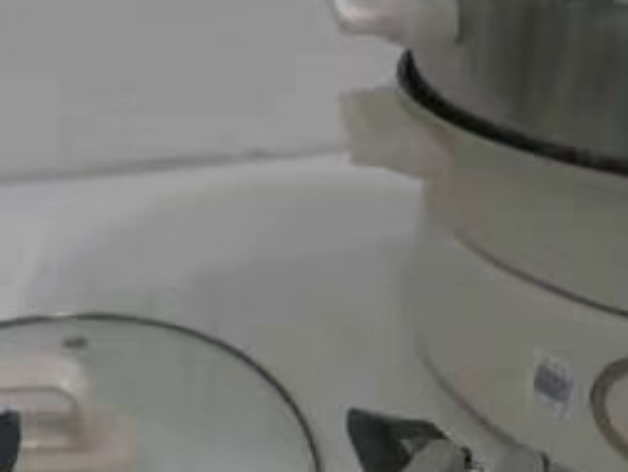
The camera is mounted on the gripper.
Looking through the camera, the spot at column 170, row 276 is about 54 centimetres away.
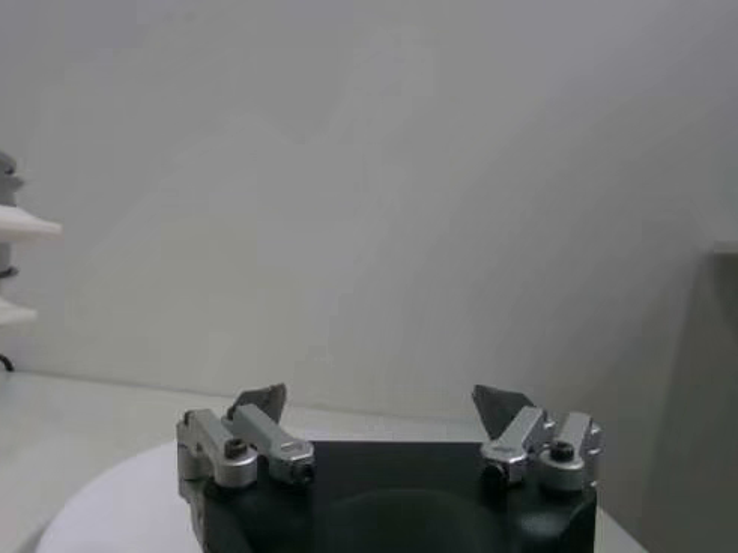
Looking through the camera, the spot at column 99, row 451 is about 42 centimetres away.
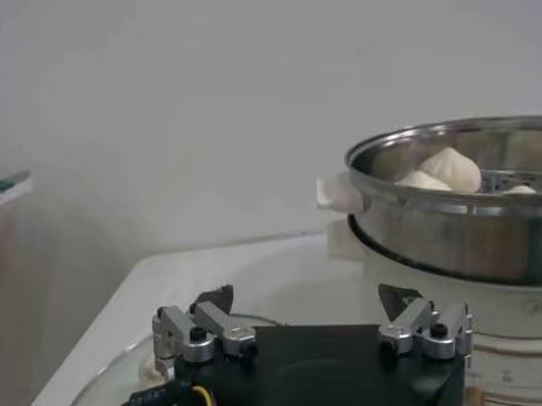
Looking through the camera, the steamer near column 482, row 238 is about 26 centimetres away.
